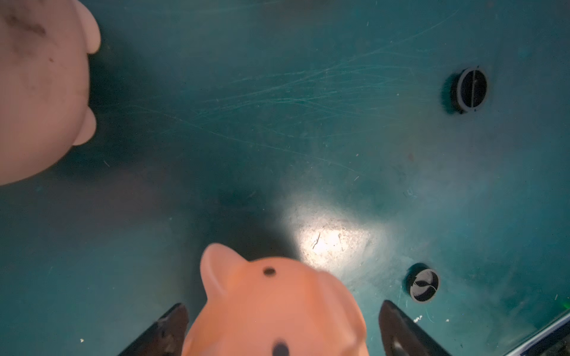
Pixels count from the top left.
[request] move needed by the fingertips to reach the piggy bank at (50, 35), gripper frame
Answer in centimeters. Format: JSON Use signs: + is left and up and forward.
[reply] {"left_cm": 9, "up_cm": 10, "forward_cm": 3}
